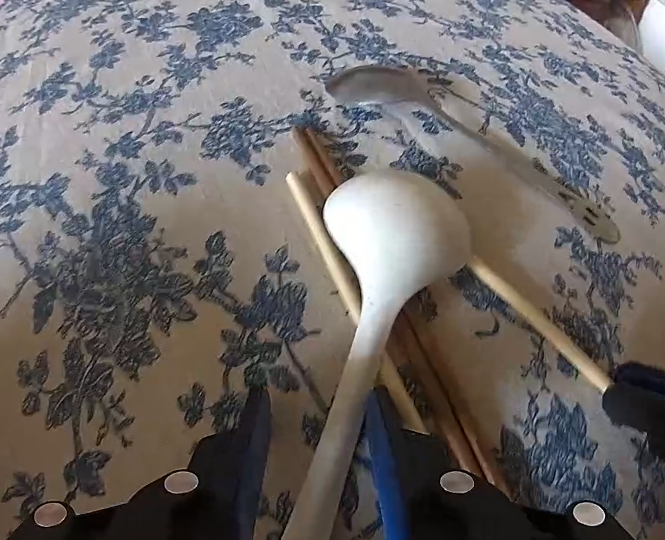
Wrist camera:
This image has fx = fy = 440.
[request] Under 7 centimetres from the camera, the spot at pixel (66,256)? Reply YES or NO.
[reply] NO.
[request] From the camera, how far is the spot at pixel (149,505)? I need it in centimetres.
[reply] 6.7 centimetres.
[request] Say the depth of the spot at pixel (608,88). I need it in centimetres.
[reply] 25.2 centimetres.
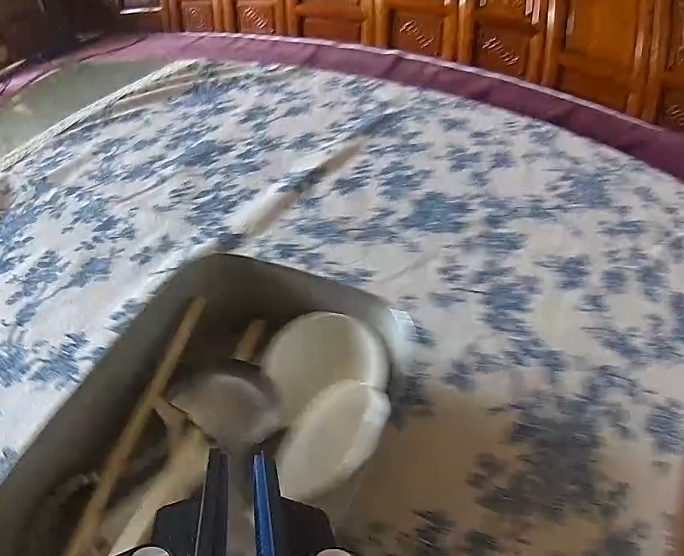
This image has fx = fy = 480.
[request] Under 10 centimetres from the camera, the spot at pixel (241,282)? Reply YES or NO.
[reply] NO.
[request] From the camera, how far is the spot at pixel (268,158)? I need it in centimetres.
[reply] 43.1 centimetres.
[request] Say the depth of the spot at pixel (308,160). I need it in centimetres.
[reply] 42.7 centimetres.
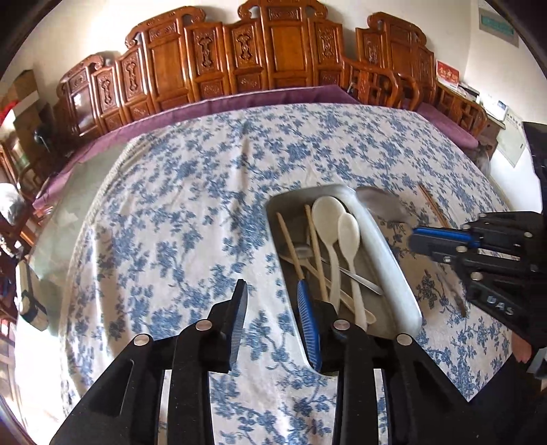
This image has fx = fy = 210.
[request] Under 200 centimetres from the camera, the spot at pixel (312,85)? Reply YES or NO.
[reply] YES.
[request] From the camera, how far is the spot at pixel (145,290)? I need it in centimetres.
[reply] 24.0 centimetres.
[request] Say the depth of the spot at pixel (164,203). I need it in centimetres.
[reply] 33.2 centimetres.
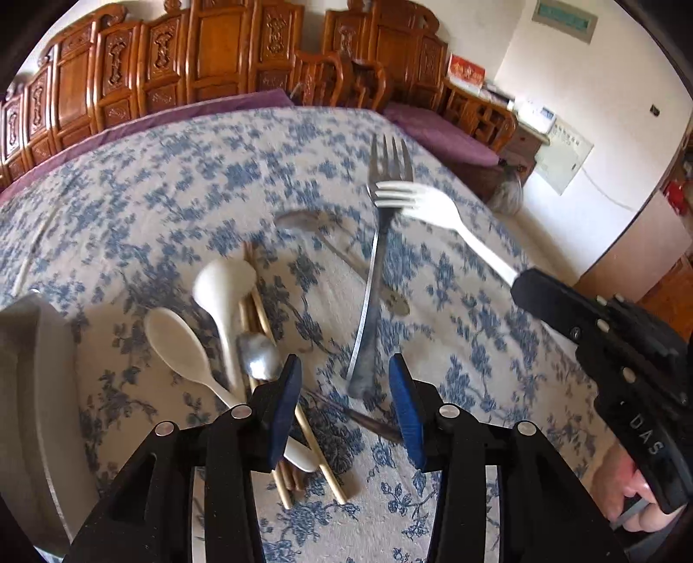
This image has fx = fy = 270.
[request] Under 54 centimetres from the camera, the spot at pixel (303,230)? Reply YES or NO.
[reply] YES.
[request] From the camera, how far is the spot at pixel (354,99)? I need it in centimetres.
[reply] 70.1 centimetres.
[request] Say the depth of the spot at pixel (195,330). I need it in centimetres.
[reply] 17.8 centimetres.
